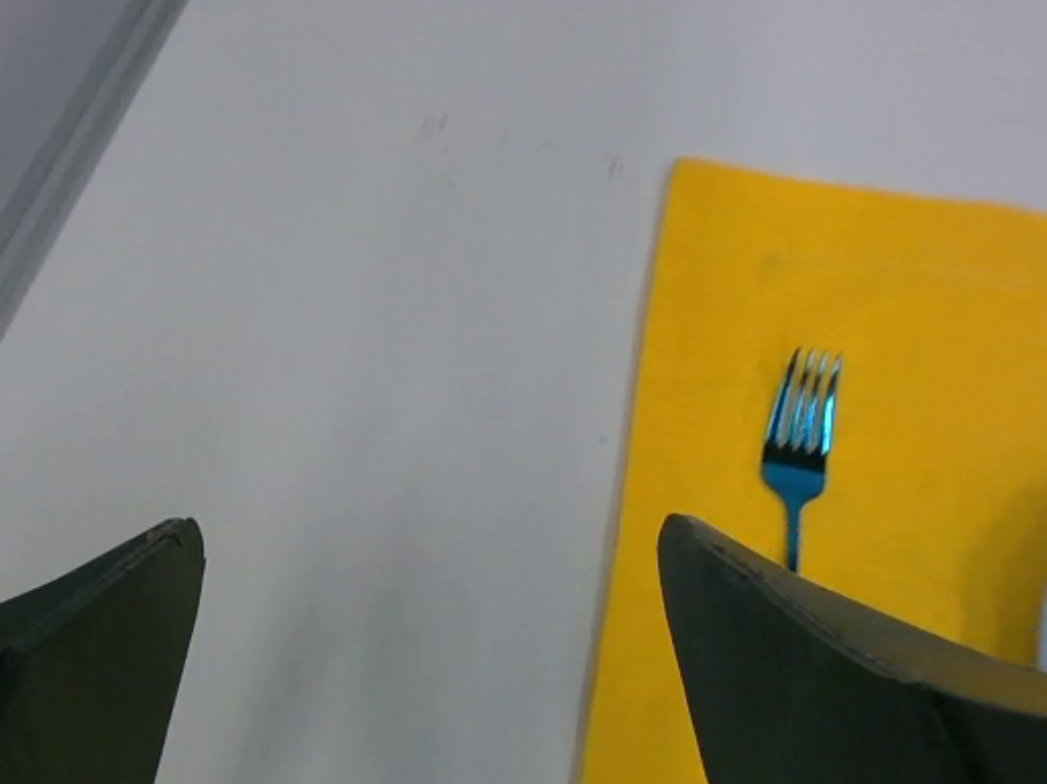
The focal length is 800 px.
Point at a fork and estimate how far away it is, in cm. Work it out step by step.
Position in the image: (799, 440)
Opposite edges: (762, 452), (826, 464)
Size in pixels = √((826 − 762)² + (464 − 452)²) = 65 px
Actual size ≈ 2.4 cm
Distance = focal length × actual size / size in pixels = 800 × 2.4 / 65 = 29.5 cm
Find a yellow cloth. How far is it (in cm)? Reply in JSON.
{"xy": [933, 526], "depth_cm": 29.4}
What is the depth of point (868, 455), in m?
0.308
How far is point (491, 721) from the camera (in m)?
0.273
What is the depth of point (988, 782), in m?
0.061
